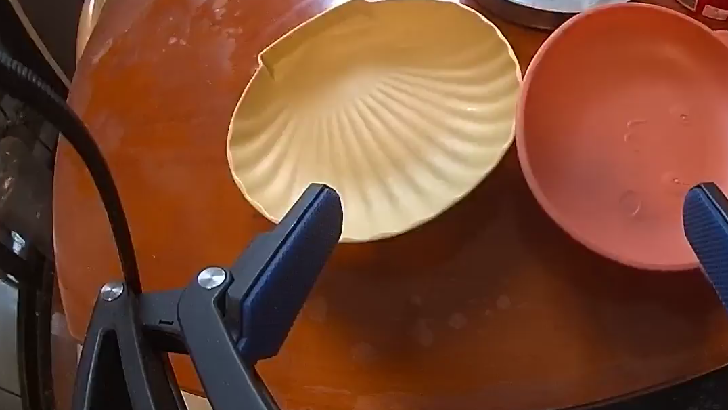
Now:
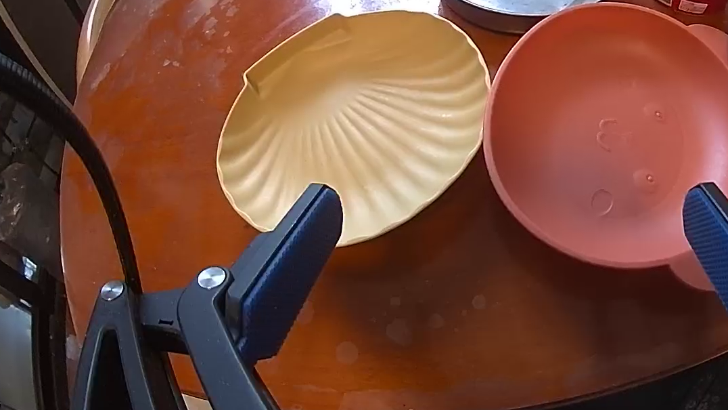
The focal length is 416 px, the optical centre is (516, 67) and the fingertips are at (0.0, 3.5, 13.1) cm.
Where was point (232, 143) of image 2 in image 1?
[244, 127]
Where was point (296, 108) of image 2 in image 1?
[312, 94]
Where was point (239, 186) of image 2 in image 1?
[250, 173]
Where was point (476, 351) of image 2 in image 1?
[501, 353]
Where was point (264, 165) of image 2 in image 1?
[276, 153]
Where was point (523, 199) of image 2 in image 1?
[556, 197]
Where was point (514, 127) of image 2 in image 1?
[546, 123]
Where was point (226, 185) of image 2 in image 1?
[237, 171]
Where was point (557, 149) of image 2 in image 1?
[588, 148]
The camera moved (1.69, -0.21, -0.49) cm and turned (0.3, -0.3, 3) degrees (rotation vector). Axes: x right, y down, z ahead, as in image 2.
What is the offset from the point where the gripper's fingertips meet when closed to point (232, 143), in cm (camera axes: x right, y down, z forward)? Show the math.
Match in image 1: (244, 127)
Lens distortion: too large to triangulate
Estimated depth ≈ 18.0 cm
Right of the camera ≈ -15.0 cm
Down from the camera ≈ 4.0 cm
Offset = (right, down, depth) - fingertips = (-15.0, 4.0, 18.0) - (0.0, 3.5, 13.1) = (-15.0, 0.5, 4.9) cm
Between the fingers? no
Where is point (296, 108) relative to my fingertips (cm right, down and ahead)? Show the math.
Match in image 1: (312, 94)
Lens distortion: too large to triangulate
Estimated depth ≈ 21.7 cm
Right of the camera ≈ -12.8 cm
Down from the camera ≈ 2.4 cm
Offset = (right, down, depth) - fingertips = (-12.8, 2.4, 21.7) - (0.0, 3.5, 13.1) = (-12.8, -1.1, 8.6) cm
Between the fingers? no
